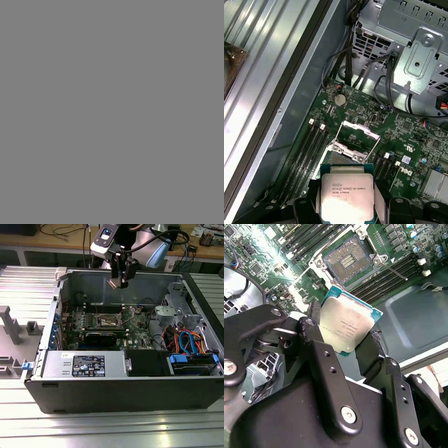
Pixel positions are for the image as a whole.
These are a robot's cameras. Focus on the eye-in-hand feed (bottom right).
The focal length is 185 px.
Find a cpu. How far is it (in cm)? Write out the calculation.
Position in the image: (346, 325)
Endpoints: (320, 309), (366, 335)
Size in the image = √((366 − 320)² + (335 − 309)²) = 53 px
True size ≈ 4.2 cm
Distance from the camera = focal length × true size / size in the image = 185 × 4.2 / 53 = 14.7 cm
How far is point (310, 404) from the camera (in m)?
0.067
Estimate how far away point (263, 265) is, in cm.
28.3
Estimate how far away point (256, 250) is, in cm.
27.0
